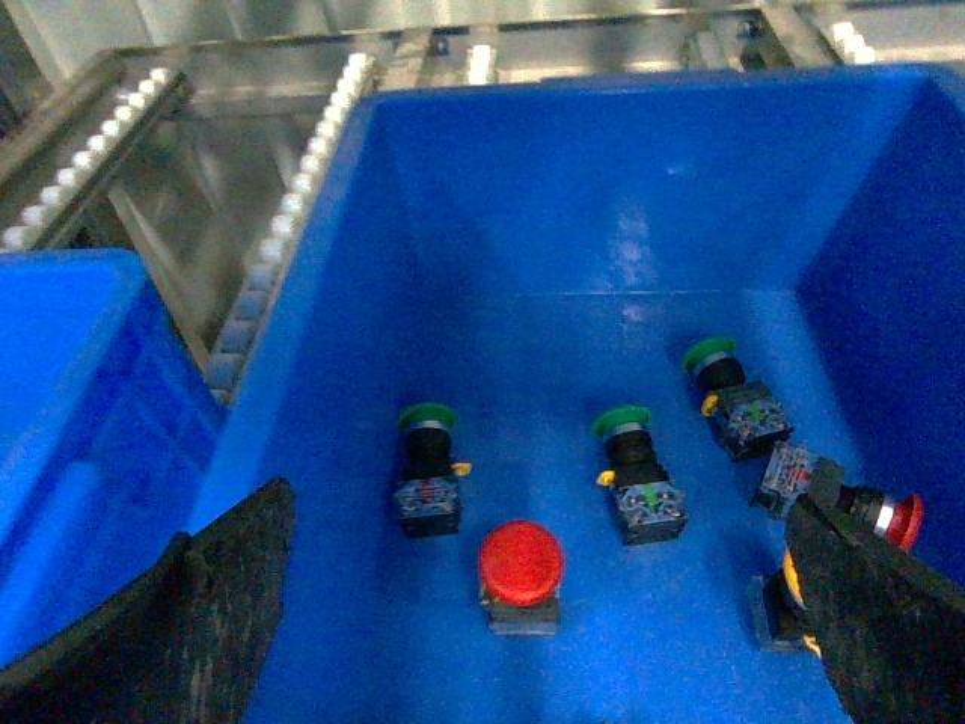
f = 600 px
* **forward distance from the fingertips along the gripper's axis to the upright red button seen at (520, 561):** 0.129 m
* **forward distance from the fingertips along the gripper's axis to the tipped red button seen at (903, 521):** 0.155 m
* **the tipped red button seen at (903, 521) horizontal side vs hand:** right
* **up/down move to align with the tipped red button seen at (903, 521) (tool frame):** 0.158 m down
